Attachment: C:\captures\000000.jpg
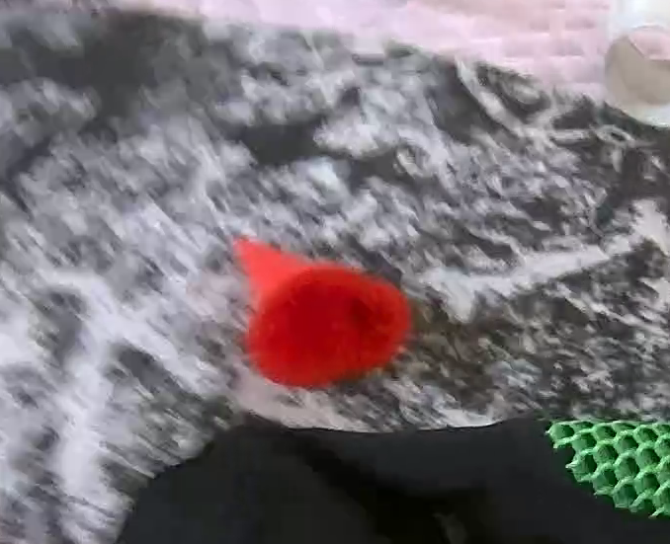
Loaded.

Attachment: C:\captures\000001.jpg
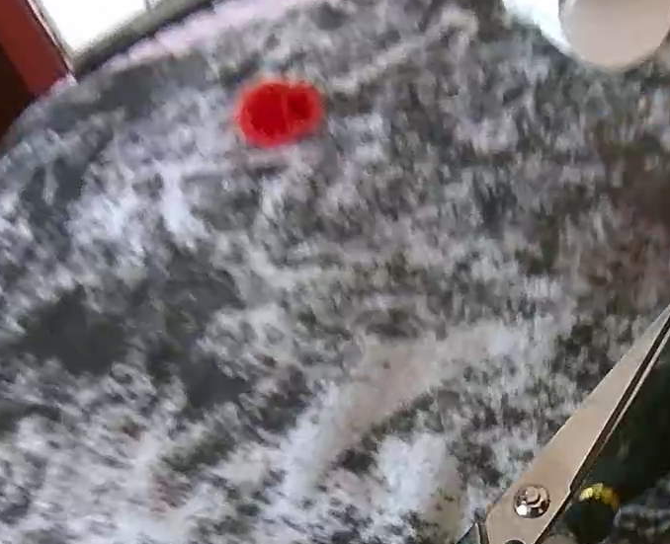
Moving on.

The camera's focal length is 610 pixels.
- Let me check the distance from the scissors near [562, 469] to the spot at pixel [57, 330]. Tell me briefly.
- Looks like 23cm.
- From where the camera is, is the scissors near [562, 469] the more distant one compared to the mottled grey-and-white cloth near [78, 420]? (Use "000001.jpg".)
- no
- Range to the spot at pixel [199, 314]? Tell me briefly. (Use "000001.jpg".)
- Roughly 24cm from the viewpoint.
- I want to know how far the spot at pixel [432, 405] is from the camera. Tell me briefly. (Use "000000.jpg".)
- Estimated at 14cm.
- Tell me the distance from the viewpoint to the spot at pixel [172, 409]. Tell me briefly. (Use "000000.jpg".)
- Maybe 15cm.
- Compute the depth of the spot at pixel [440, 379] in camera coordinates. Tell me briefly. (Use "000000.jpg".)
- Looks like 15cm.
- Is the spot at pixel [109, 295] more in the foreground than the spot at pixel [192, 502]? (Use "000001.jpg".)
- no
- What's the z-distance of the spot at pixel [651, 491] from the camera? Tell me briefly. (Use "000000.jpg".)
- Close to 9cm.
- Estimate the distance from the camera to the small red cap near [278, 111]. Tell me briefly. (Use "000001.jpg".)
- Its depth is about 28cm.
